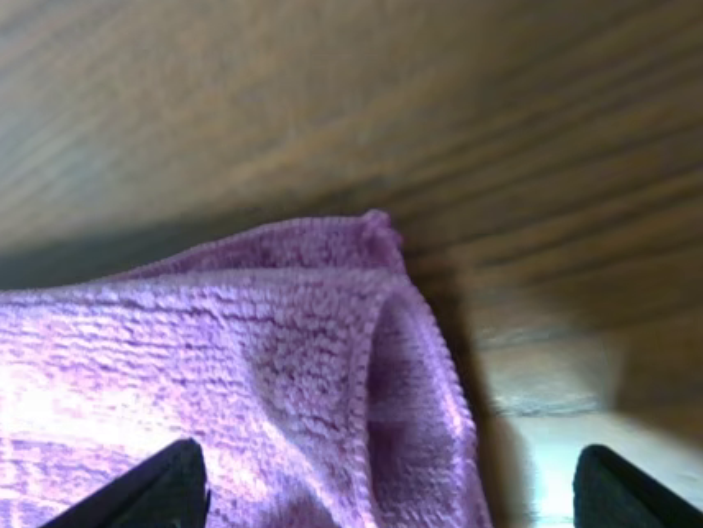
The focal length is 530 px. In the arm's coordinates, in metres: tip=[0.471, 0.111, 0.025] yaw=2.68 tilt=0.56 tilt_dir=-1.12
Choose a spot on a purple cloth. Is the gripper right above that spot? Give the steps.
Purple cloth: pixel (257, 347)
Going straight down, the gripper lands at: (435, 440)
Error right in the image ≈ -0.036 m
Error up in the image ≈ 0.020 m
Image right, in the arm's axes = (cos(yaw), sin(yaw)) = (cos(2.68), sin(2.68)) = (-0.895, 0.445)
Image up, in the arm's axes = (-sin(yaw), cos(yaw)) = (-0.445, -0.895)
Move = error right × image right + error up × image up = -0.036 × (-0.895, 0.445) + 0.020 × (-0.445, -0.895) = (0.023, -0.034) m
Target = tip + move = (0.471, 0.111) + (0.023, -0.034) = (0.494, 0.077) m
Length of the move = √(0.023² + (-0.034)²) = 0.041 m
Lined up (within 0.02 m)? 0.041 ≥ 0.02, so no
